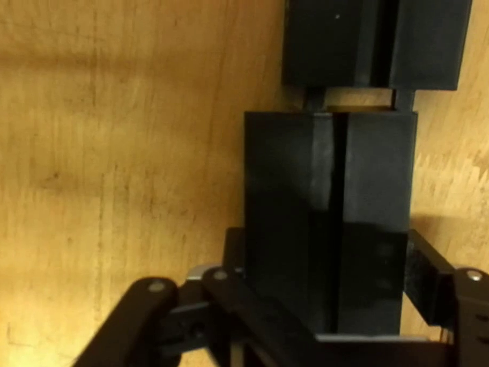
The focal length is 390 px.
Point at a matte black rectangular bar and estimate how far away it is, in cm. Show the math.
Location: (382, 130)
Edge pixels: (342, 220), (408, 224)
Size in pixels = sqrt((408 - 342)^2 + (224 - 220)^2) = 66 px
True size ≈ 2.4 cm
Distance = focal length * true size / size in pixels = 390 * 2.4 / 66 = 14.2 cm
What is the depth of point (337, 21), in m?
0.134
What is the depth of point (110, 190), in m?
0.167
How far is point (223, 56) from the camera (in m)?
0.153
